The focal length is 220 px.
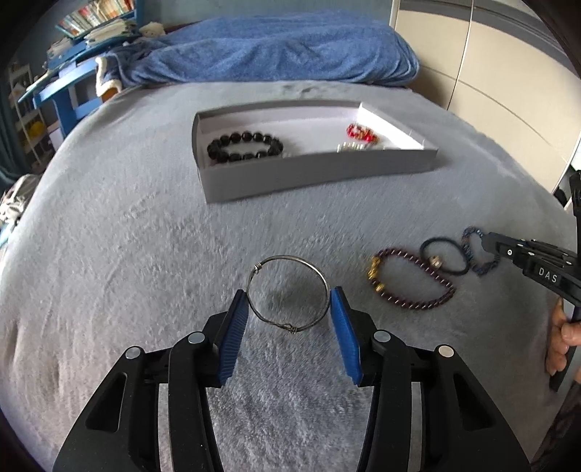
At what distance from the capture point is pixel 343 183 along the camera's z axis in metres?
0.22

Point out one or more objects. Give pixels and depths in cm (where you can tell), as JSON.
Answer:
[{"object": "black bead bracelet", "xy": [245, 145]}, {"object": "blue blanket", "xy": [276, 51], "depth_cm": 62.2}, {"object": "dark red beaded bracelet", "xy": [414, 283]}, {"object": "black hair tie", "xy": [445, 254]}, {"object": "grey box", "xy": [316, 171], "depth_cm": 19.7}, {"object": "cream wardrobe", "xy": [490, 65]}]

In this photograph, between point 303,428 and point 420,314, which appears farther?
point 420,314

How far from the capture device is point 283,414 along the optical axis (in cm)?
9.1

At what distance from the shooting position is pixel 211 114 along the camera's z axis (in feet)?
0.91

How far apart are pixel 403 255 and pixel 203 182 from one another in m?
0.17

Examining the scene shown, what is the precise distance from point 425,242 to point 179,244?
0.673 ft

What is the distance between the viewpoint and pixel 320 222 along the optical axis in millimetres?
181

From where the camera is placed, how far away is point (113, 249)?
5.83 inches

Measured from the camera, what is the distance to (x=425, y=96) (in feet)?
3.83

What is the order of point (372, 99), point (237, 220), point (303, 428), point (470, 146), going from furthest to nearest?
1. point (372, 99)
2. point (470, 146)
3. point (237, 220)
4. point (303, 428)

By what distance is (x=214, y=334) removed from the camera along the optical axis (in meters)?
0.08

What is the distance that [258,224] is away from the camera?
176 mm

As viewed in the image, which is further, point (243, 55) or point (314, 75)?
point (314, 75)

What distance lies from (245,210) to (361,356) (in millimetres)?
147

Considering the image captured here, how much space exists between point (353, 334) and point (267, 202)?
0.14 m

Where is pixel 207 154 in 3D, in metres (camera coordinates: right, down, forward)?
(-0.097, -0.101, 0.236)

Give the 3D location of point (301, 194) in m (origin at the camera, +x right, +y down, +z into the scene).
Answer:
(0.010, -0.042, 0.202)
